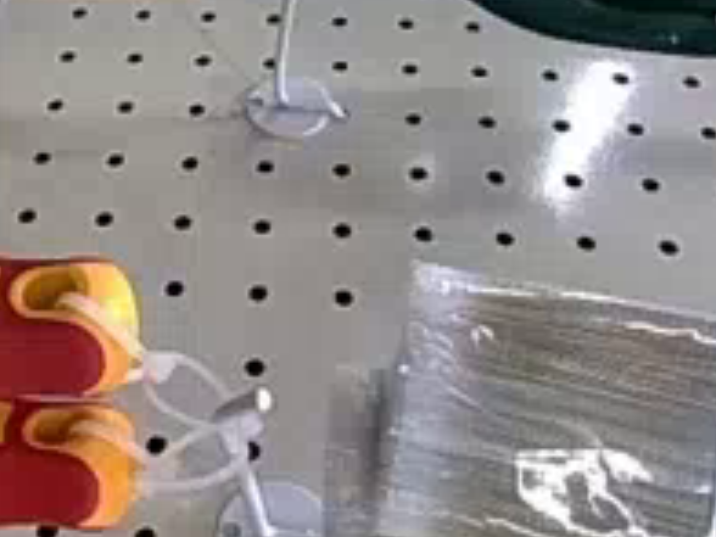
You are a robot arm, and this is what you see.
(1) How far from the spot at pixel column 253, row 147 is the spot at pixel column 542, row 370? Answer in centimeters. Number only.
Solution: 18.6
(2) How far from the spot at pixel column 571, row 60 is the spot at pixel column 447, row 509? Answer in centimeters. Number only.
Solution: 26.2
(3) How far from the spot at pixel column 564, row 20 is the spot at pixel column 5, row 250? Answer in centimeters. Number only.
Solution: 19.9
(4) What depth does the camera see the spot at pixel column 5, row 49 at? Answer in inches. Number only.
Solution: 12.9
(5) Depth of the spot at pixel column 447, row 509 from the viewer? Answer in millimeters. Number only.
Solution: 147
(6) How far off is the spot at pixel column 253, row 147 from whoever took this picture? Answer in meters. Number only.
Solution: 0.312
